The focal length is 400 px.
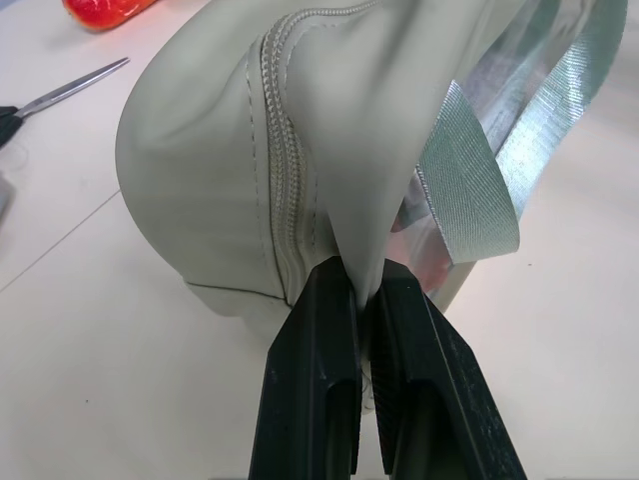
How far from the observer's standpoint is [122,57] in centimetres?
37.3

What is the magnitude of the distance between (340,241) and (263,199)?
27 millimetres

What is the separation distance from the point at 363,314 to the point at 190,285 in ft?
0.275

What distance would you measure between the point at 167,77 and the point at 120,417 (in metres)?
0.176

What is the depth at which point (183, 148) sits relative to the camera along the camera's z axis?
9.4 centimetres

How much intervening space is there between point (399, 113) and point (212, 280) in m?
0.084

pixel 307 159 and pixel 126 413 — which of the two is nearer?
pixel 307 159

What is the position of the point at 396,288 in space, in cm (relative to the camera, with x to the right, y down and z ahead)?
(1.4, 0.8, 7.0)

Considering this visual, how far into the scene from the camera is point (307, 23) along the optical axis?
82 millimetres

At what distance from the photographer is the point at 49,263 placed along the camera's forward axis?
0.855 feet

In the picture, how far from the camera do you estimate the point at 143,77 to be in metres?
0.107

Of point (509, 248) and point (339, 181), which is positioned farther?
point (509, 248)

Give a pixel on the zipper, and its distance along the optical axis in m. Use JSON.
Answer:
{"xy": [284, 170], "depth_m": 0.086}

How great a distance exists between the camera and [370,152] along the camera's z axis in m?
0.067

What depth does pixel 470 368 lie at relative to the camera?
0.208ft

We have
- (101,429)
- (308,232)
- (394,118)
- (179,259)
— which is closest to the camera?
(394,118)

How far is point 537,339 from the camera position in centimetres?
18.3

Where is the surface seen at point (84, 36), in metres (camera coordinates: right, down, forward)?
(-0.243, -0.213, 0.403)
